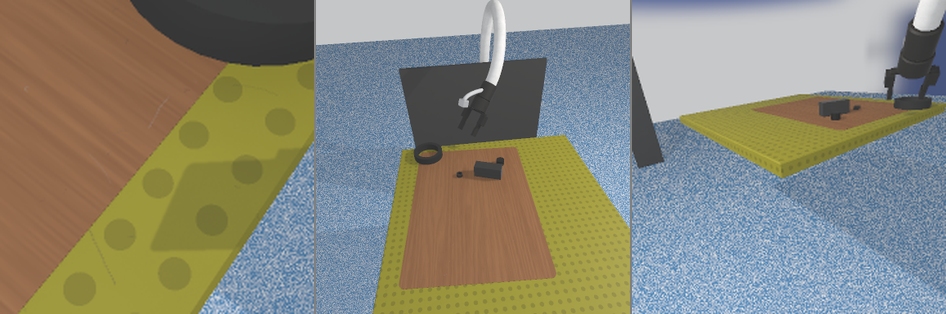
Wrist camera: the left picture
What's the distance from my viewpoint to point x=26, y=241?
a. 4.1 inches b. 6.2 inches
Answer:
b.
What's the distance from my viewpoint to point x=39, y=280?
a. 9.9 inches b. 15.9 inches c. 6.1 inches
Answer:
c.
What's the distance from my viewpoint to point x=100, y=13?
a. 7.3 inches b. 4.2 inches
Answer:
a.
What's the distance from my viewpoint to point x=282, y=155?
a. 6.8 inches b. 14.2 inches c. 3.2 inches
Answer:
a.
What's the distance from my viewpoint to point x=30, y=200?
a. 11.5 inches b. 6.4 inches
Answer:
b.
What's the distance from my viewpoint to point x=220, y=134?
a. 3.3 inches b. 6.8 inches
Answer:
b.
